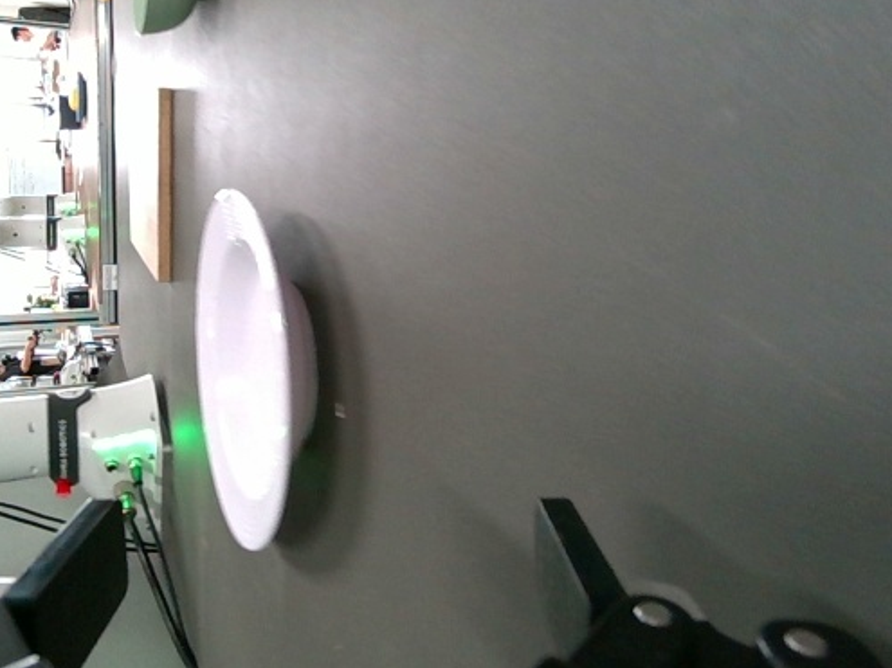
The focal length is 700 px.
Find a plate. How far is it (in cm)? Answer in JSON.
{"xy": [254, 332], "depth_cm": 47.2}
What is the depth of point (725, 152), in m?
0.155
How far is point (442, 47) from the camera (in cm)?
26.2
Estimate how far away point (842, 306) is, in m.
0.133
